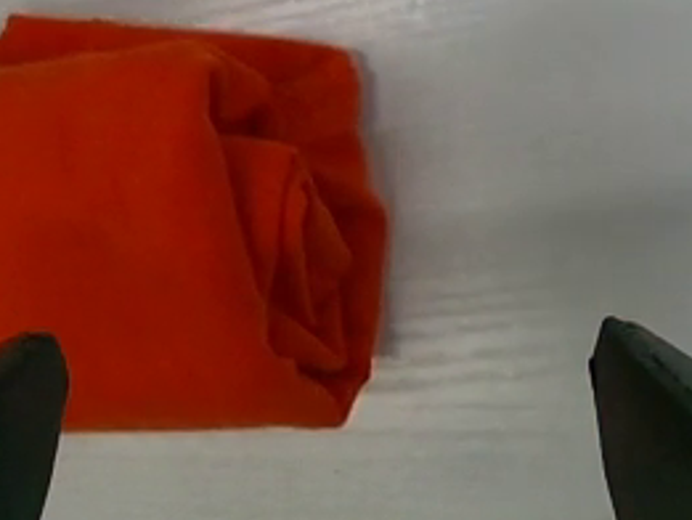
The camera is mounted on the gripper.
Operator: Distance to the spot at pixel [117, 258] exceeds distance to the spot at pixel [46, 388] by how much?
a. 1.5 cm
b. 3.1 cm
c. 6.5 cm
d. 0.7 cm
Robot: c. 6.5 cm
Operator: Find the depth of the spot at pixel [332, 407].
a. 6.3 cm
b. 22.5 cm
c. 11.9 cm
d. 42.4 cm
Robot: b. 22.5 cm
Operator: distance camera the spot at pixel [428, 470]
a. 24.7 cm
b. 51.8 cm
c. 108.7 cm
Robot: a. 24.7 cm
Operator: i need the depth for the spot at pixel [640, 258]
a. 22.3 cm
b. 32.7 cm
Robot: a. 22.3 cm
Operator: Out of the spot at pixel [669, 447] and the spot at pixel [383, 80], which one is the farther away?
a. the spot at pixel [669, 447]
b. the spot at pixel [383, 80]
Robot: b. the spot at pixel [383, 80]
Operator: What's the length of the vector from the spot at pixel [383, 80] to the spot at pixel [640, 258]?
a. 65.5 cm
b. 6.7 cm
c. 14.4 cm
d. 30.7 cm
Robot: b. 6.7 cm
